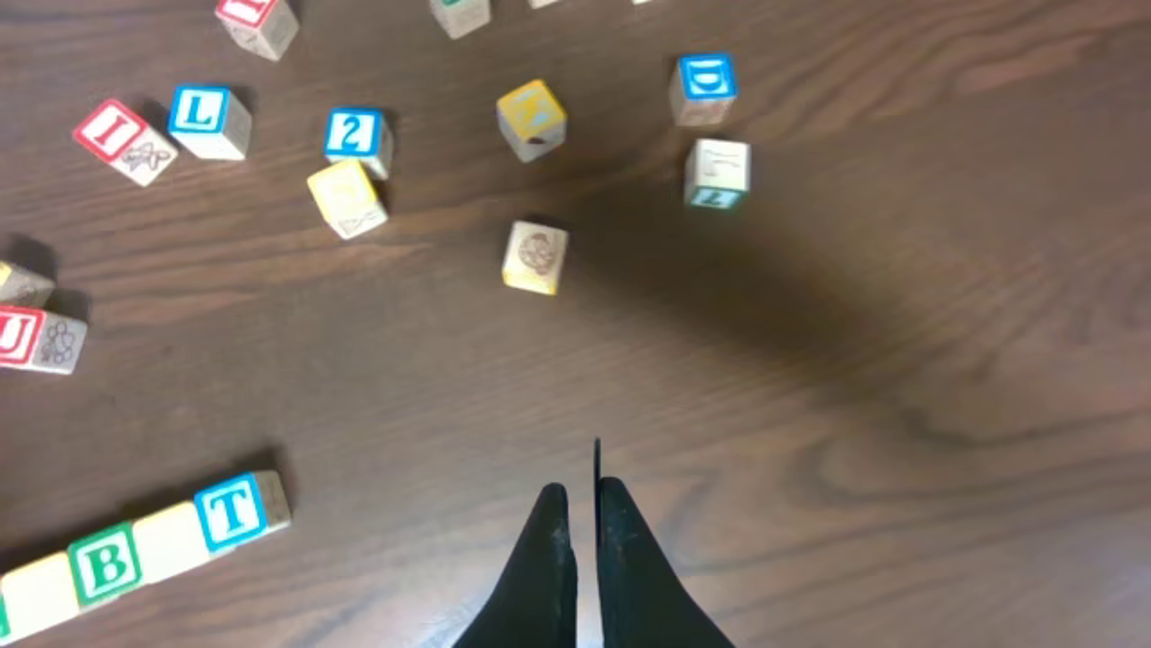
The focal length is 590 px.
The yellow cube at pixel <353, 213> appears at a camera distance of 322 mm.
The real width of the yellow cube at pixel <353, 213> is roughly 29 mm.
